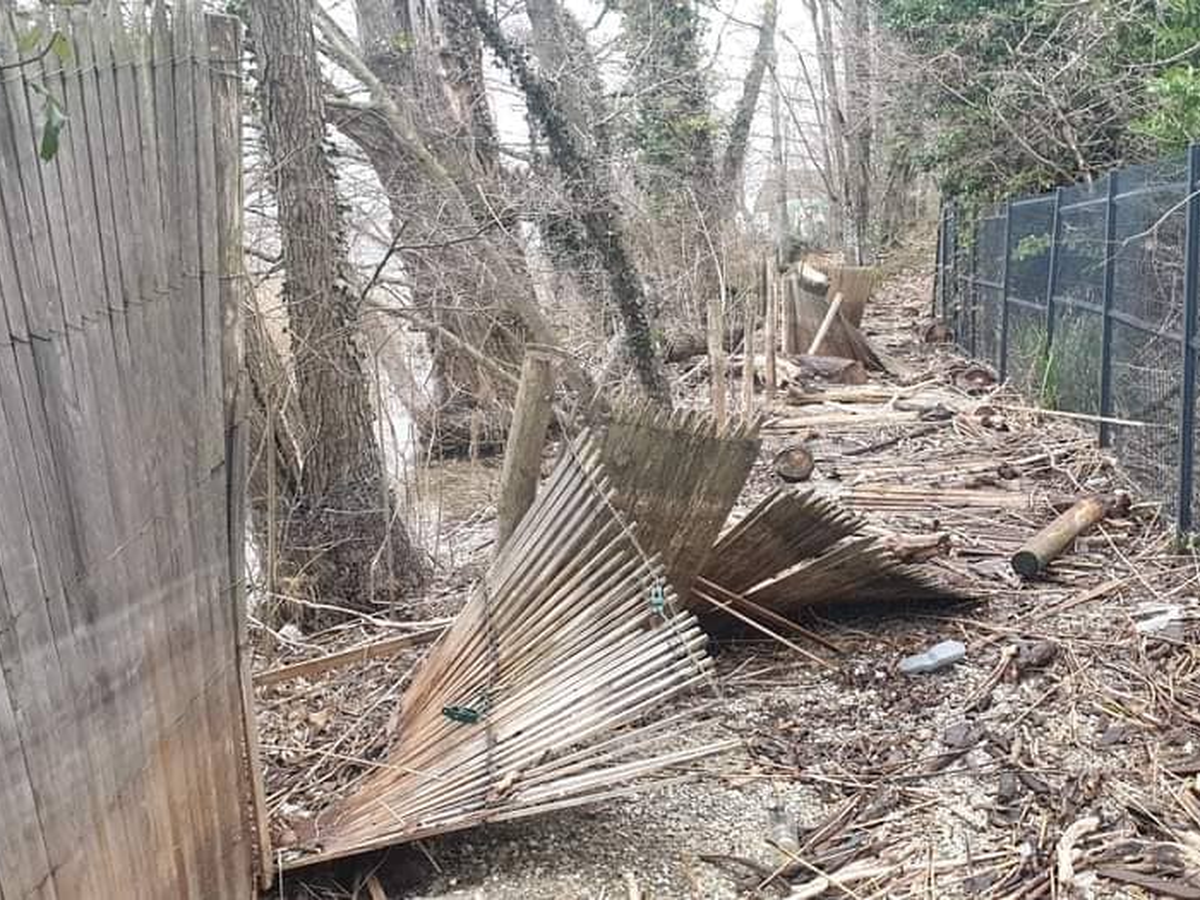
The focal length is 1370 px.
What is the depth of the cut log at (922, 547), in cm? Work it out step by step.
Endpoints: (887, 546), (951, 542)
Physical size ~ 29.4 cm
Size in the image = sqrt((951 - 887)**2 + (546 - 542)**2) = 64 px
Distance = focal length * physical size / size in the image = 1370 * 29.4 / 64 = 629.3 cm
